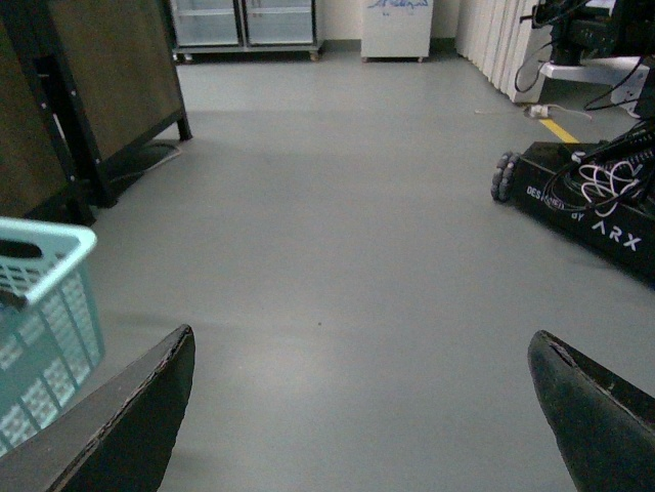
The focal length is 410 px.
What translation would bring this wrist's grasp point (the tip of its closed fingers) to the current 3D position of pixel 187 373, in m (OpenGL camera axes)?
(-0.041, -0.006, 0.005)

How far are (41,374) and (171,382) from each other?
470 millimetres

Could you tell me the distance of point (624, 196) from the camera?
2.920 ft

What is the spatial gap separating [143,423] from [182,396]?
1.6 cm

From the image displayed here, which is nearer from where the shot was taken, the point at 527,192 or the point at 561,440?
the point at 561,440

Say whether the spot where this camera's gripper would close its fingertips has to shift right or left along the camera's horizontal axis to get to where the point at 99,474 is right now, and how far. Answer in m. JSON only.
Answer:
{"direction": "left", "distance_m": 0.045}

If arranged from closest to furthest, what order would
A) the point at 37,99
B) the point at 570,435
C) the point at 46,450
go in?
the point at 46,450
the point at 570,435
the point at 37,99

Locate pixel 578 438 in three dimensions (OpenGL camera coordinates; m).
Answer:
(0.052, -0.038, -0.083)

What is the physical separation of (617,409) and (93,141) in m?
1.403

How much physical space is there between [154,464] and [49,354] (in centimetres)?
47.1

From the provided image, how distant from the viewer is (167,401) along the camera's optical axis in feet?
0.277

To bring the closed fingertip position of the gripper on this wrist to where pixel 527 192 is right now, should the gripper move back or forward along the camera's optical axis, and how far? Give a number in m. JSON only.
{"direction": "forward", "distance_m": 1.035}

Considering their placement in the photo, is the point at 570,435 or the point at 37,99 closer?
the point at 570,435

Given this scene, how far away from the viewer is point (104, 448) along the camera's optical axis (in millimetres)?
66

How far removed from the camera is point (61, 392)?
19.28 inches

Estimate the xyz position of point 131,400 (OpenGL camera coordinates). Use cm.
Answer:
(-3.5, -2.7, -7.3)

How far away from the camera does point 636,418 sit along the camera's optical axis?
0.229 feet

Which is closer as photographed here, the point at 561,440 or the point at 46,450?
the point at 46,450

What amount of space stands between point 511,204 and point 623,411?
129.8 cm

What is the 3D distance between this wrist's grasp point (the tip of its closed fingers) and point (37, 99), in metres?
1.252

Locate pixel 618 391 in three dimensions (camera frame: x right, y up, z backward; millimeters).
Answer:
(55, -26, -76)

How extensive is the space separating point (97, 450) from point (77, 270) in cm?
47.7

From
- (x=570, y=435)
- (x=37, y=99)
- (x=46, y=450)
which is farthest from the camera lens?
(x=37, y=99)

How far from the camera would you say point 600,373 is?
0.081 metres

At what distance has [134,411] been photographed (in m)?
0.073

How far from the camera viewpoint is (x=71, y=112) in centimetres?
112.7

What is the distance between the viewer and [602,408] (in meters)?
0.076
